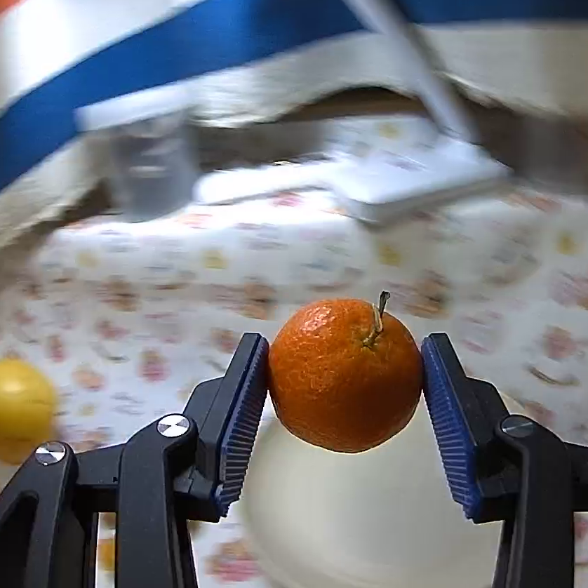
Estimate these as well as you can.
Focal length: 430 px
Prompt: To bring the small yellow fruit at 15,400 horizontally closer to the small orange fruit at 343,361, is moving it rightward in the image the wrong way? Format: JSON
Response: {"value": "no"}

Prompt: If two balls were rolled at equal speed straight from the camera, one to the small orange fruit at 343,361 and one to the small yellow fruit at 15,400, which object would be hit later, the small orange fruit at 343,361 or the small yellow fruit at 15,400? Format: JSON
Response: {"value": "the small yellow fruit"}

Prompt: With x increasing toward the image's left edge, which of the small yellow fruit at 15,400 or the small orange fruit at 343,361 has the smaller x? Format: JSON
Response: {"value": "the small orange fruit"}

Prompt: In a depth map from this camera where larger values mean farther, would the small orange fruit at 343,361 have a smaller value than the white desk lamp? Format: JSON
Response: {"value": "yes"}

